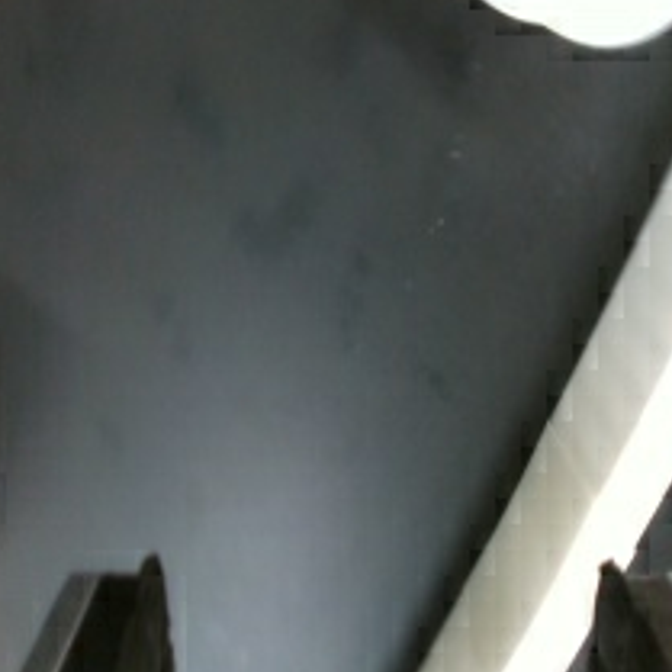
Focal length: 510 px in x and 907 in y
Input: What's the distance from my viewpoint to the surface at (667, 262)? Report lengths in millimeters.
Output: ~163 mm
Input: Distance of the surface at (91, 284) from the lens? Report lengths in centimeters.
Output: ~15.3 cm
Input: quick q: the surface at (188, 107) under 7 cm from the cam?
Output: nope
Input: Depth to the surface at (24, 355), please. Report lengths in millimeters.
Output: ~156 mm
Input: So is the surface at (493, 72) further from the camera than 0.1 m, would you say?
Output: yep
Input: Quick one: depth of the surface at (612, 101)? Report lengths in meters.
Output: ~0.161 m
